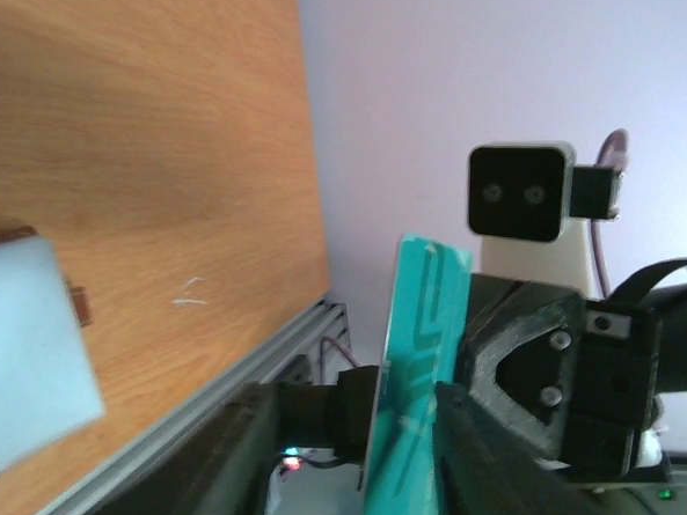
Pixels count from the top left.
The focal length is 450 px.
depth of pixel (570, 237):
8.0 inches
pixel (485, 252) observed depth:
8.8 inches
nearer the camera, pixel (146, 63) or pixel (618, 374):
pixel (618, 374)
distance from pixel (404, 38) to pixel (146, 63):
18.4 inches
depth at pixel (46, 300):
8.5 inches
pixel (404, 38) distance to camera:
26.8 inches
